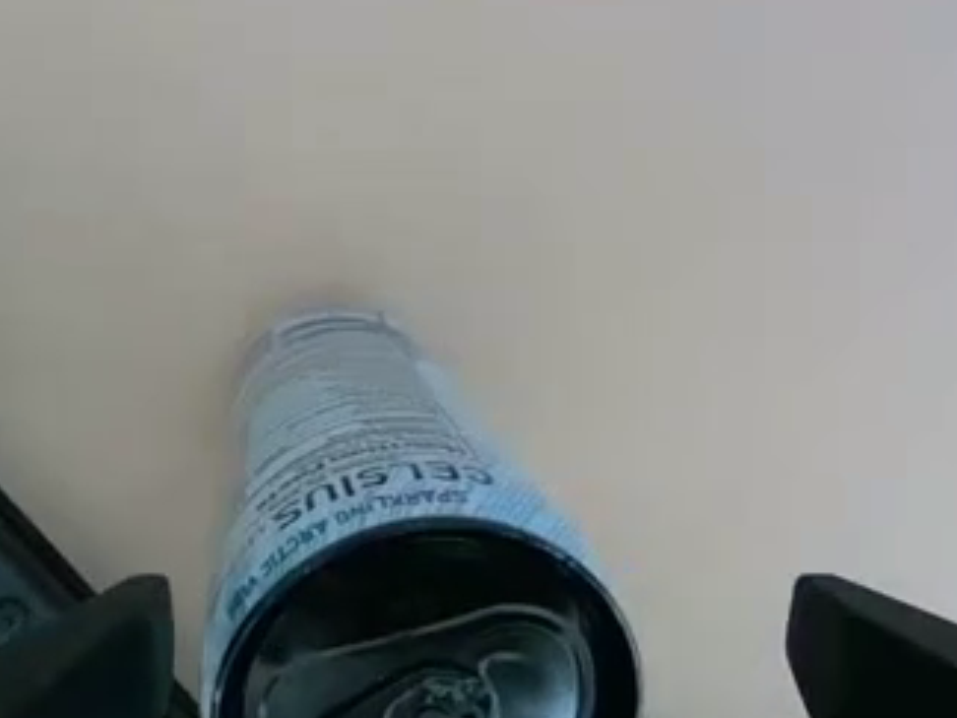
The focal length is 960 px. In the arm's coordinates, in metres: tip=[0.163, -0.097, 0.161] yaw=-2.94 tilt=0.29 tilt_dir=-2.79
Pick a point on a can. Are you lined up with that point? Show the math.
Can: pixel (417, 645)
Going straight down, the gripper lands at: (475, 608)
Error right in the image ≈ -0.006 m
Error up in the image ≈ -0.005 m
Image right, in the arm's axes = (cos(yaw), sin(yaw)) = (cos(-2.94), sin(-2.94)) = (-0.980, -0.200)
Image up, in the arm's axes = (-sin(yaw), cos(yaw)) = (0.200, -0.980)
Move = error right × image right + error up × image up = -0.006 × (-0.980, -0.200) + (-0.005) × (0.200, -0.980) = (0.005, 0.006) m
Goal = tip + move = (0.163, -0.097) + (0.005, 0.006) = (0.168, -0.091) m
Distance to move = √(0.005² + 0.006²) = 0.008 m
Lined up (within 0.02 m)? 0.008 < 0.02, so yes
